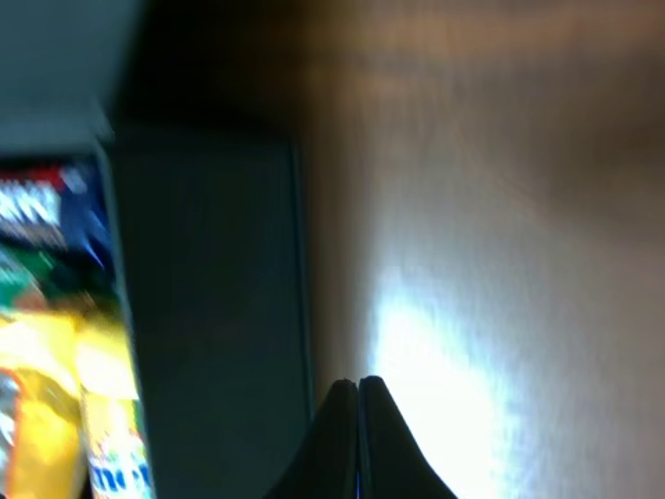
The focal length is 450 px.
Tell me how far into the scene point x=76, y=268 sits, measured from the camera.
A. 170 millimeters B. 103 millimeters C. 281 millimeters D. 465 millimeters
A.
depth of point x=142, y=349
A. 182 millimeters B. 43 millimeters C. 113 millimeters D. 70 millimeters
C.
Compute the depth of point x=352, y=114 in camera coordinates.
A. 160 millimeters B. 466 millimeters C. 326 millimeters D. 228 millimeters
A.
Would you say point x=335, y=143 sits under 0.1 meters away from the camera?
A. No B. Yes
A.
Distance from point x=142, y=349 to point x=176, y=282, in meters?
0.019 meters
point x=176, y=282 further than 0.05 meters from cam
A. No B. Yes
B.
